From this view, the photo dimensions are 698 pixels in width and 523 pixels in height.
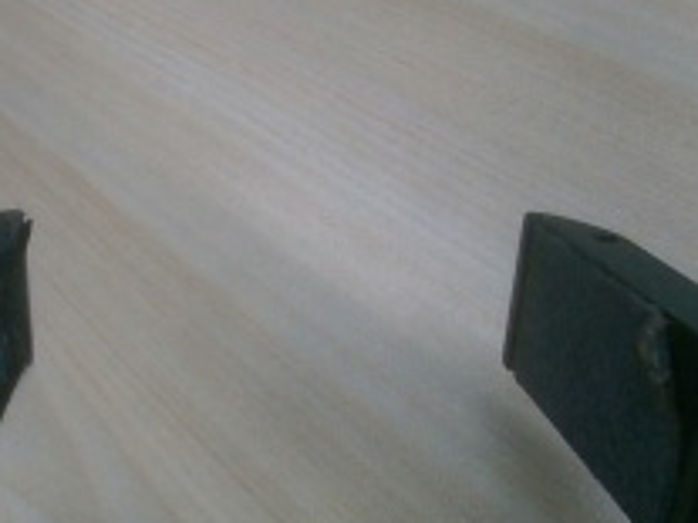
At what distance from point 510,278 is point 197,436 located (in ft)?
0.21

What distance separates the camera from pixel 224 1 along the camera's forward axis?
175 millimetres

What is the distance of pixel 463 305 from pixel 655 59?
62 mm

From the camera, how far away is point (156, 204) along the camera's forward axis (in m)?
0.16

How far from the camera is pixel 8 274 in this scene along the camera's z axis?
83 millimetres

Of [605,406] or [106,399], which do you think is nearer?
[605,406]

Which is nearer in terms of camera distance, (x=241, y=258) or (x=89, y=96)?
(x=241, y=258)

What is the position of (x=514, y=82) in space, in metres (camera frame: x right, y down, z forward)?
(0.033, -0.036, 0.155)

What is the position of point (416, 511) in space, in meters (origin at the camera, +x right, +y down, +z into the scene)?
(0.010, 0.041, 0.128)

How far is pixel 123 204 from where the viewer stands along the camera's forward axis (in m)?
0.16

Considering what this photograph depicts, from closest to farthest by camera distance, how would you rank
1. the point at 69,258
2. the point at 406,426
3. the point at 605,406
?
the point at 605,406 < the point at 406,426 < the point at 69,258

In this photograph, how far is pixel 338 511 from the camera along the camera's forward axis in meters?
0.13

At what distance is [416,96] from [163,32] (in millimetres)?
66

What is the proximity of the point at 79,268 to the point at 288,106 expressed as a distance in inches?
2.29

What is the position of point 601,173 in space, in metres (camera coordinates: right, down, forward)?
(0.045, -0.017, 0.146)

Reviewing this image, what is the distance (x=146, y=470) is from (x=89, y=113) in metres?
0.09

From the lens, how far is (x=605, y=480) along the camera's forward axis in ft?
0.29

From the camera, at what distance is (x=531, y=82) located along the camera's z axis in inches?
6.08

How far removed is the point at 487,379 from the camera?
0.442 ft

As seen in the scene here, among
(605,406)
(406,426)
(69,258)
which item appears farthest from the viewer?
(69,258)

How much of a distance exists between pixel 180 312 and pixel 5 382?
0.209 feet

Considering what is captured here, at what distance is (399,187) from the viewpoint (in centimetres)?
15.0
